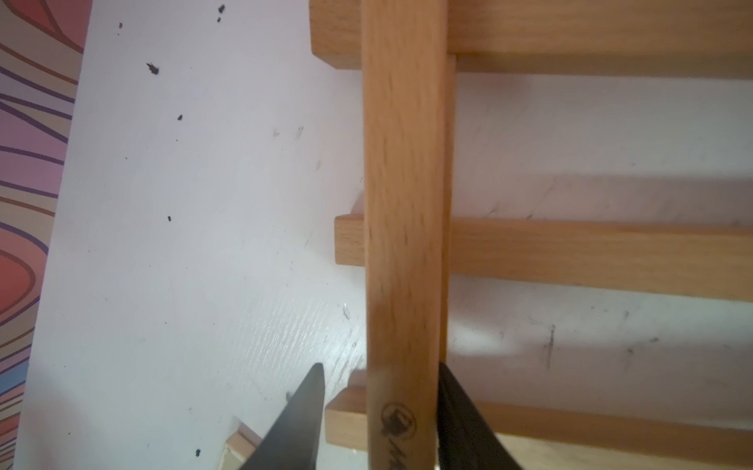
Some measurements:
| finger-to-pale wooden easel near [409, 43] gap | 0.099 m |
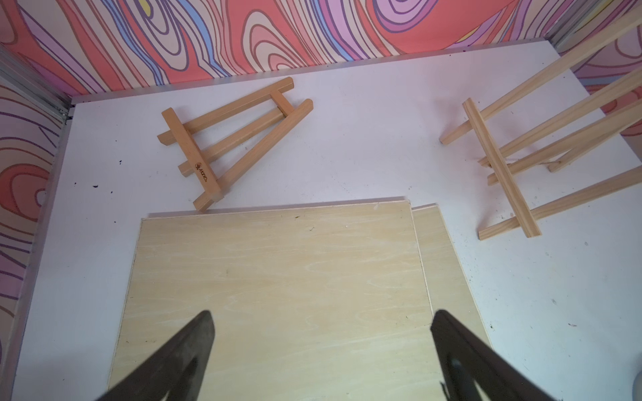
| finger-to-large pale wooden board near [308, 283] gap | 0.268 m |
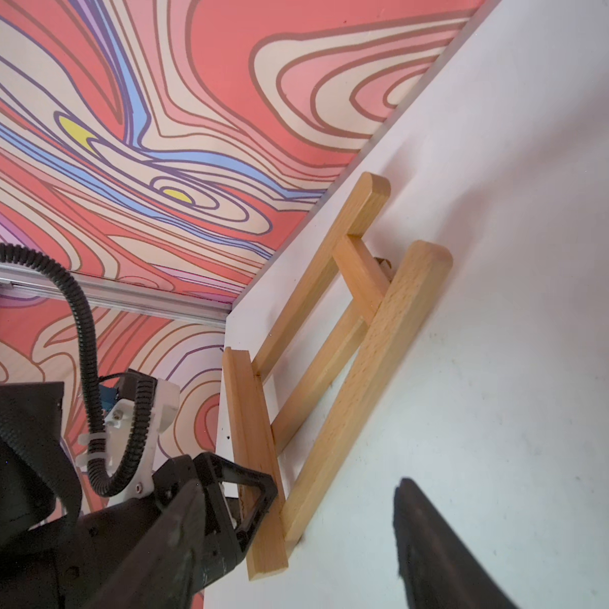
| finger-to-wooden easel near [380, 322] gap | 0.118 m |
